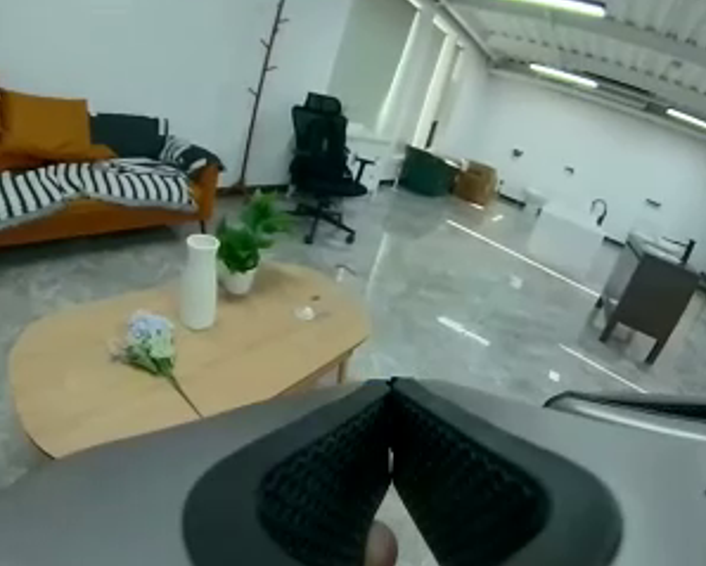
distance between the spot at pixel 392,81 and the coat stand near 257,88: 2.1 meters
the coat stand near 257,88 camera distance: 2.6 meters
nearest to cam (the spot at pixel 505,292|the spot at pixel 190,114): the spot at pixel 190,114
the spot at pixel 467,228–the spot at pixel 226,88 distance: 3.0 meters
the spot at pixel 226,60 observed depth: 2.2 meters
depth of the spot at pixel 467,228: 4.1 meters
the spot at pixel 602,356 z distance from camera: 2.2 meters
closest between the spot at pixel 392,81 and the spot at pixel 226,88: the spot at pixel 226,88
